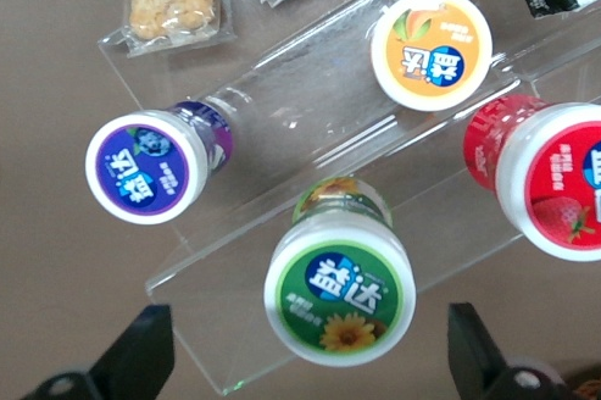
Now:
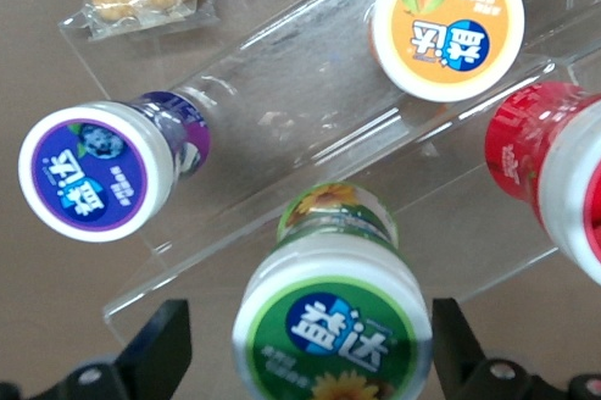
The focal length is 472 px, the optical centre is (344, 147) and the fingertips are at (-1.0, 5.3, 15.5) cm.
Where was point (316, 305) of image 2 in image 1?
[328, 262]
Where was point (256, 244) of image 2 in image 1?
[274, 228]
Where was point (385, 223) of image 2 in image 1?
[381, 209]
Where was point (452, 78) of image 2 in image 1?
[435, 92]
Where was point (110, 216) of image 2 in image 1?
[158, 203]
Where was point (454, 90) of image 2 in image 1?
[436, 102]
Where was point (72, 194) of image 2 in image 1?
[128, 185]
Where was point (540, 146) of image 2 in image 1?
[500, 145]
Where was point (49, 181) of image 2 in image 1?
[109, 174]
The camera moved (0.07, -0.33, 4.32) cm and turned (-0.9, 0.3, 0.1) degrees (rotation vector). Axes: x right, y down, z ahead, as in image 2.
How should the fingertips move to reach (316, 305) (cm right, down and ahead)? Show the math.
Same point in image 1: (328, 262)
Lens distortion: small
Corrected for the turn = (328, 262) rotated by (0.9, -0.3, -0.1) degrees = (326, 254)
Parallax in y = 254 - 305 = -51 px
Pixels from centre = 254 - 147 = 107 px
Depth = (focal length × move down - pixels from centre × move ahead) / parallax = (472 × (-0.33) - 107 × 4.32) / (-51) = (-155.76 - 462.24) / (-51) = -618 / (-51) = 12.1 cm
Right of the camera = (x - centre x) × depth / focal length = (316 - 344) × 12.1 / 472 = -0.7 cm
Down from the camera = (y - centre y) × depth / focal length = (305 - 147) × 12.1 / 472 = 4.1 cm
From the fingertips = (right, down, depth) - fingertips = (-0.7, 4.1, 12.1) - (-1.0, 5.3, 15.5) = (0.3, -1.2, -3.4) cm
If I closed now, would that point be between the fingertips? maybe
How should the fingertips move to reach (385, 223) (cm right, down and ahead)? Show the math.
Same point in image 1: (381, 209)
Lens distortion: small
Corrected for the turn = (381, 209) rotated by (0.9, -0.3, -0.1) degrees = (379, 201)
Parallax in y = 201 - 223 = -22 px
Pixels from centre = 201 - 147 = 54 px
Depth = (focal length × move down - pixels from centre × move ahead) / parallax = (472 × (-0.33) - 54 × 4.32) / (-22) = (-155.76 - 233.28) / (-22) = -389.04 / (-22) = 17.7 cm
Right of the camera = (x - centre x) × depth / focal length = (385 - 344) × 17.7 / 472 = 1.5 cm
Down from the camera = (y - centre y) × depth / focal length = (223 - 147) × 17.7 / 472 = 2.9 cm
From the fingertips = (right, down, depth) - fingertips = (1.5, 2.9, 17.7) - (-1.0, 5.3, 15.5) = (2.5, -2.4, 2.2) cm
If I closed now, would that point be between the fingertips? no
